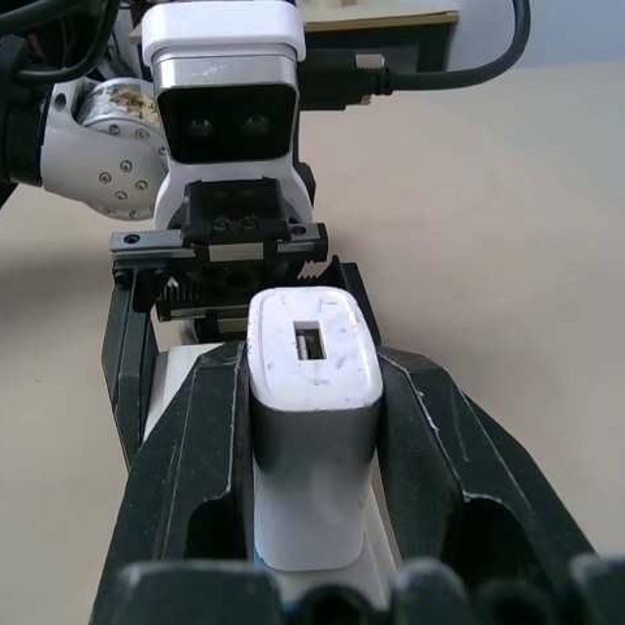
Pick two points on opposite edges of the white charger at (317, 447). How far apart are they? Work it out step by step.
Physical size ~ 5.8 cm
Endpoints: (312, 287), (322, 569)
Size in the image = sqrt((322 - 312)**2 + (569 - 287)**2) = 282 px
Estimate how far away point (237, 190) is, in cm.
17.7
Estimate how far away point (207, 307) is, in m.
0.178
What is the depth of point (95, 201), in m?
0.249
